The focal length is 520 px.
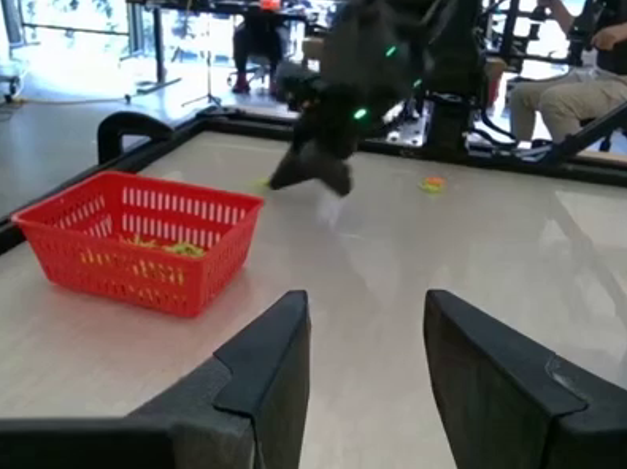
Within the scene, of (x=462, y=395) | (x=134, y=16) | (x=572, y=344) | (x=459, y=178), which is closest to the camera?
(x=462, y=395)

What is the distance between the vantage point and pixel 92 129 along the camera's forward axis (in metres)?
2.72

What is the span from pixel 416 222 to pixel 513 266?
4.37 inches

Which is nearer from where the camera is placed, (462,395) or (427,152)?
(462,395)

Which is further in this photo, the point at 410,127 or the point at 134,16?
the point at 134,16

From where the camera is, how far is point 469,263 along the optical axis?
463 mm

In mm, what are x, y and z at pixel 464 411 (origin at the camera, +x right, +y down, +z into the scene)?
(25, 29, 83)

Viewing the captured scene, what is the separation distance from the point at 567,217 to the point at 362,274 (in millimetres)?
290

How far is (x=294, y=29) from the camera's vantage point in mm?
3171

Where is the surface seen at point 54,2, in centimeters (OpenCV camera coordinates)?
(-177.1, -159.4, 348.3)

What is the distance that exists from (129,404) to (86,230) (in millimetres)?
183

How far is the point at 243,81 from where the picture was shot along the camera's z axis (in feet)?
10.98

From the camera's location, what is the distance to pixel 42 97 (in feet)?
10.31

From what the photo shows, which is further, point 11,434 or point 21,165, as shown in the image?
point 21,165

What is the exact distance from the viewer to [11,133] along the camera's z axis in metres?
2.54

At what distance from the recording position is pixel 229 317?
365 mm

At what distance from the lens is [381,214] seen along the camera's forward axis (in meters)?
0.54

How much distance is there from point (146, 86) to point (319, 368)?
11.255ft

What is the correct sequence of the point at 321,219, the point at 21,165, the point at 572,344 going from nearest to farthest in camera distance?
the point at 572,344 → the point at 321,219 → the point at 21,165

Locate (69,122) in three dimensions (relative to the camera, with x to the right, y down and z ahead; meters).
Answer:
(-1.318, -0.605, 2.765)

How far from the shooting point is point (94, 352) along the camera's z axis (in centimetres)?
32.3

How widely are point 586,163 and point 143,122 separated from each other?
0.60 m

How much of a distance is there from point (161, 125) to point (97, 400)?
0.43m
